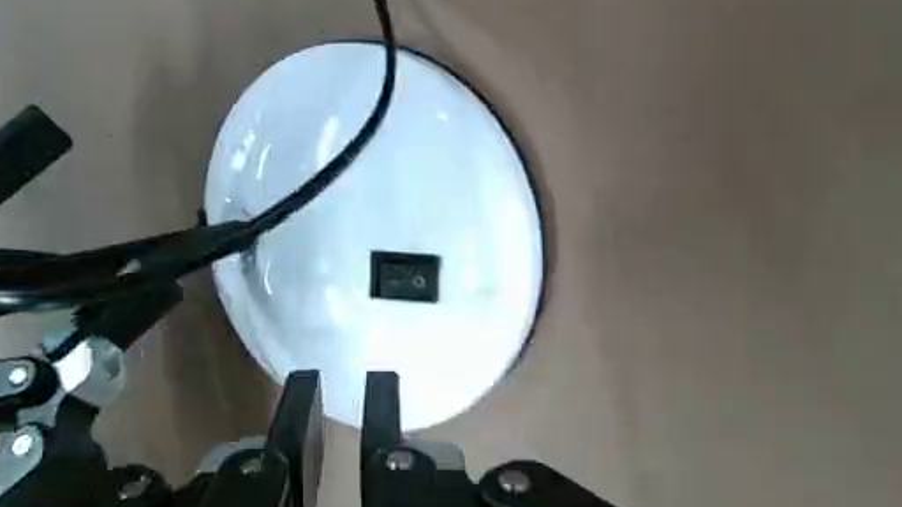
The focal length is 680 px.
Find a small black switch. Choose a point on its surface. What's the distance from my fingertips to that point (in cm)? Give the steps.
Where the fingertips would meet: at (345, 402), depth ≈ 15.6 cm
Small black switch: at (404, 277), depth ≈ 22.4 cm
Ahead = object depth - fingertip depth = 22.4 - 15.6 = 6.8 cm
Right of the fingertips ≈ 1.6 cm
Down from the fingertips ≈ -1.7 cm
Straight-line distance = √(ahead² + right² + down²) = √(6.8² + 1.6² + (-1.7)²) = 7.2 cm
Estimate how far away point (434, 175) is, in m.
0.21
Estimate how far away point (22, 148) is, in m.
0.23
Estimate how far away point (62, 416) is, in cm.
18.0
